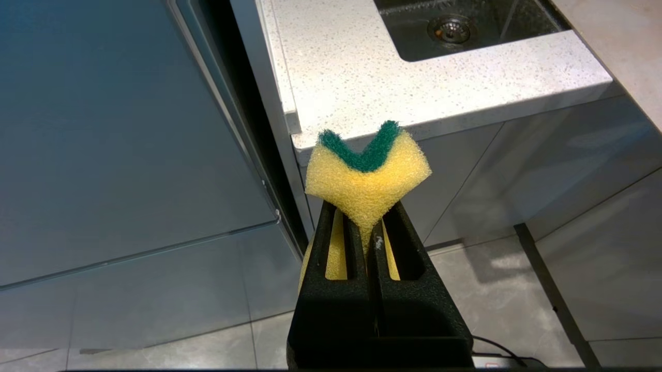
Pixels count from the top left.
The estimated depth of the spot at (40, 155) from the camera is 26.9 cm.
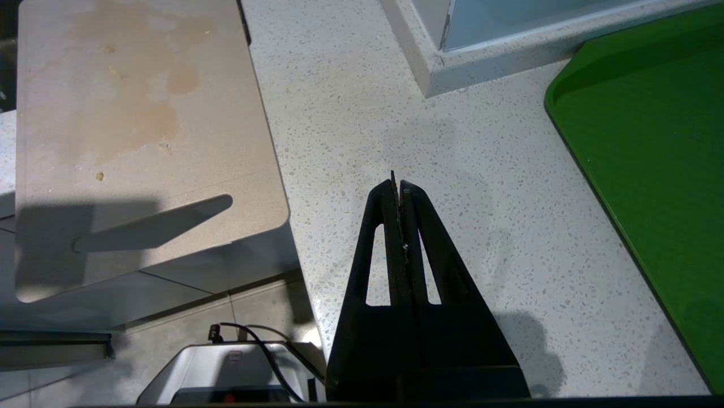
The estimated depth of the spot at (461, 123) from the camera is 37.6 cm.
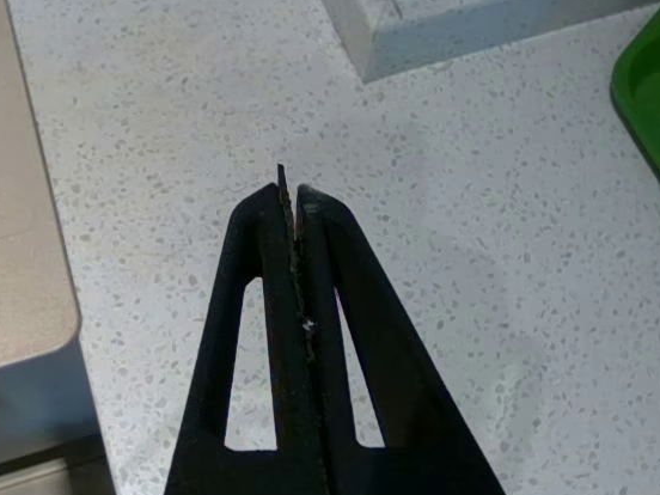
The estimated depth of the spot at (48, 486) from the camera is 108.7 cm.
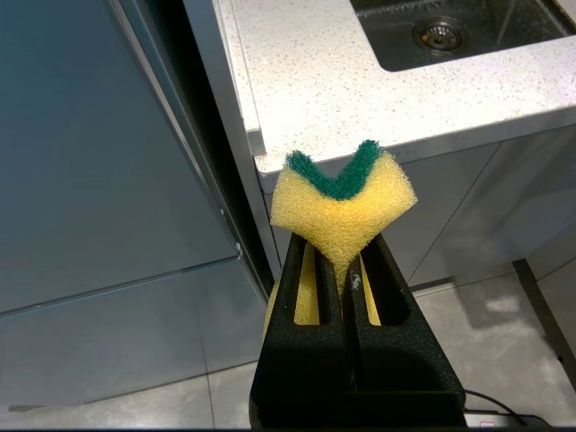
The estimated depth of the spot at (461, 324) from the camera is 102.9 cm.
